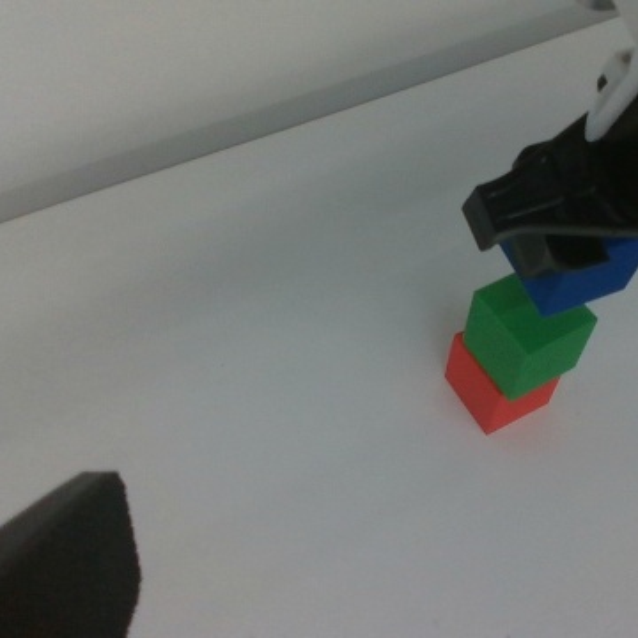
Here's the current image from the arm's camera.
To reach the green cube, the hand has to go right.
